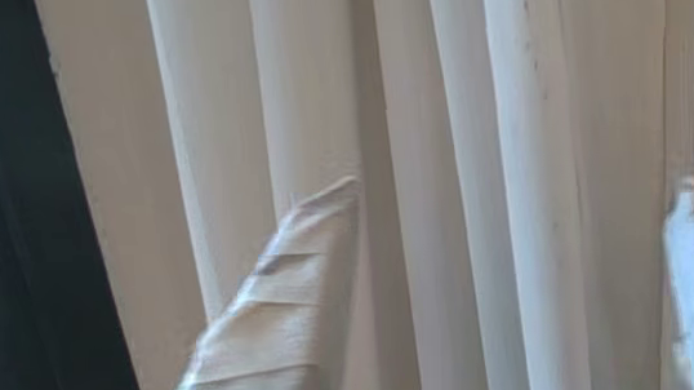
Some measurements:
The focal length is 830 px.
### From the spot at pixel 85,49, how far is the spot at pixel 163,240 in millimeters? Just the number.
89

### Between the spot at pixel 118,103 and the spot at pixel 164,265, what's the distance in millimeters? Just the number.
76

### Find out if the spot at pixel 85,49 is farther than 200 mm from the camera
yes

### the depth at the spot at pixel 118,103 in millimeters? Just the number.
381

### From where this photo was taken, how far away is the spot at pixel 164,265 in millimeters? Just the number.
401

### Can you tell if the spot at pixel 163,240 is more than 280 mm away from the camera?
yes

